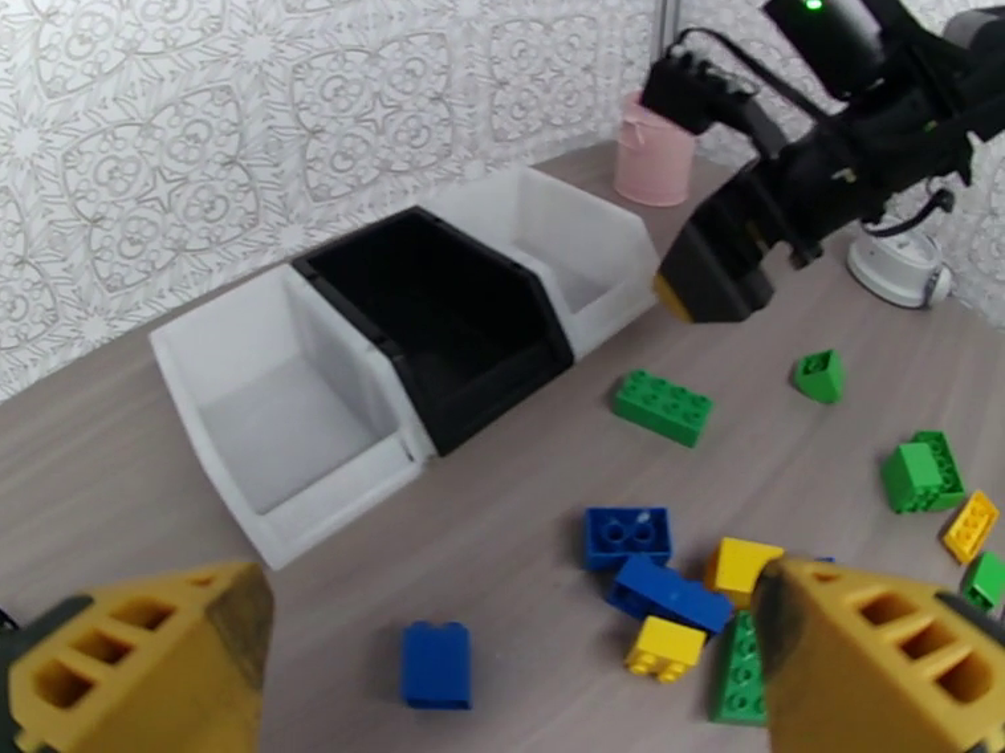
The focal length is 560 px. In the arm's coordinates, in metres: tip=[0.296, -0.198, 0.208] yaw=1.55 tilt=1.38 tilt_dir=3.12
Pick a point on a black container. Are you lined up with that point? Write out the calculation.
Black container: pixel (503, 386)
Going straight down, the gripper lands at: (507, 744)
Offset right in the image ≈ 0.000 m
Offset up in the image ≈ 0.214 m
Image right, in the arm's axes = (cos(yaw), sin(yaw)) = (cos(1.55), sin(1.55)) = (0.021, 1.000)
Image up, in the arm's axes = (-sin(yaw), cos(yaw)) = (-1.000, 0.021)
Move = offset right × image right + offset up × image up = 0.000 × (0.021, 1.000) + 0.214 × (-1.000, 0.021) = (-0.214, 0.004) m
Goal = tip + move = (0.296, -0.198) + (-0.214, 0.004) = (0.082, -0.194) m
Distance to move = √((-0.214)² + 0.004²) = 0.214 m
Lined up (within 0.02 m)? 0.214 ≥ 0.02, so no
